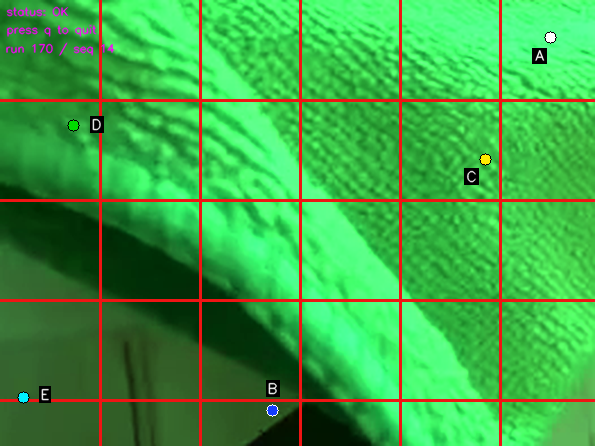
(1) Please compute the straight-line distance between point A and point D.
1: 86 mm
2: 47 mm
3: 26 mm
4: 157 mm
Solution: 1
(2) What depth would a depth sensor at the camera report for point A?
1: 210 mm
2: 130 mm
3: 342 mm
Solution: 2
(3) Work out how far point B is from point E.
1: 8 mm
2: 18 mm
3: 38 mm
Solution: 3
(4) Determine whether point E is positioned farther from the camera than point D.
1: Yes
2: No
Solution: 1
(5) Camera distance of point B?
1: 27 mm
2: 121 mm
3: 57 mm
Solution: 2
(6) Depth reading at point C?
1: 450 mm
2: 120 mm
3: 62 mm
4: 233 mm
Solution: 2
